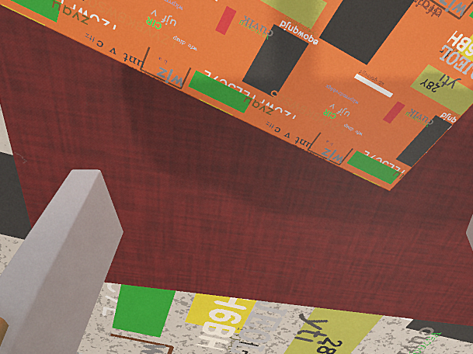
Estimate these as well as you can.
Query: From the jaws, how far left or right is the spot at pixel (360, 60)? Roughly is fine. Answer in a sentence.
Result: The lateral offset of the spot at pixel (360, 60) from the gripper fingertips is 1 inch right.
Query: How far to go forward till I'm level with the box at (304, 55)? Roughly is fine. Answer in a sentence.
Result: Looking down the gripper's axis, the fingertips are behind the box at (304, 55) by 3 inches.
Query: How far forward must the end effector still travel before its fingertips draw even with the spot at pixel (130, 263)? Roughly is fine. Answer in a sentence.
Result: Along the tool axis, the spot at pixel (130, 263) sits beyond the tool tip by 3 inches.
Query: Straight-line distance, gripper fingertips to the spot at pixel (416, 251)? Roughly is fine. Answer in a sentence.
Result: Measured from the fingertips, the spot at pixel (416, 251) is 7 inches away.
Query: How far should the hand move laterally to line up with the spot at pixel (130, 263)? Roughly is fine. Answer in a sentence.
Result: Seen from the wrist camera, the spot at pixel (130, 263) is offset from the fingertips by 4 inches left.
